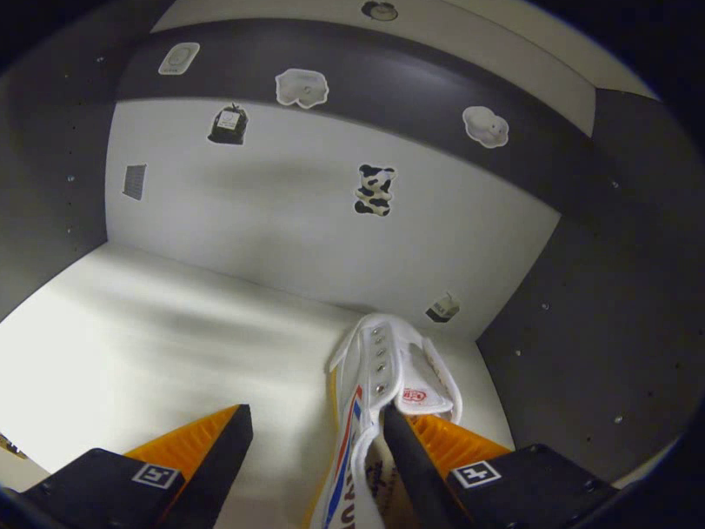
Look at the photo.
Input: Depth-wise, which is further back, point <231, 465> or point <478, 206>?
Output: Point <478, 206>.
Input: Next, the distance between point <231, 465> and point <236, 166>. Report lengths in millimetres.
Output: 253 mm.
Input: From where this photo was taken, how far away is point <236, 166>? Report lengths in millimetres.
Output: 224 mm.
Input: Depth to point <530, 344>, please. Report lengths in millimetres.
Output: 234 mm.
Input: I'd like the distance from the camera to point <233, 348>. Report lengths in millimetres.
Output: 203 mm.
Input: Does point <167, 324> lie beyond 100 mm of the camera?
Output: Yes.
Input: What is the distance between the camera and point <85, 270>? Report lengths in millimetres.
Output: 201 mm.
